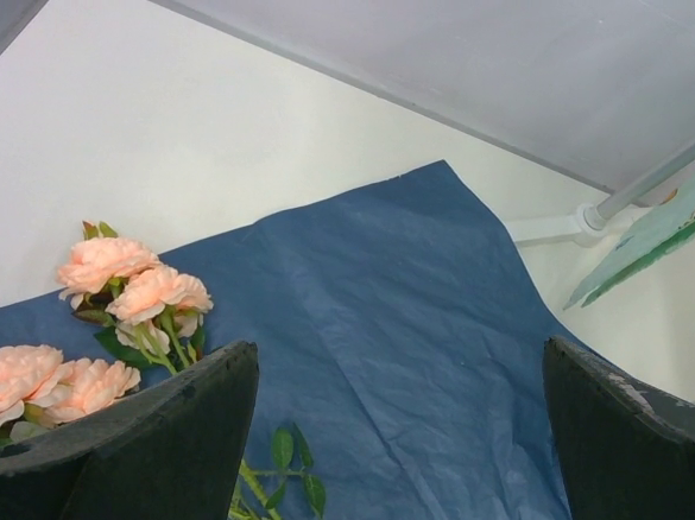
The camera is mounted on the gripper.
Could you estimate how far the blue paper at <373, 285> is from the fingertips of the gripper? Approx. 0.400 metres
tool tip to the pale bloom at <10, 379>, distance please Approx. 0.294 metres
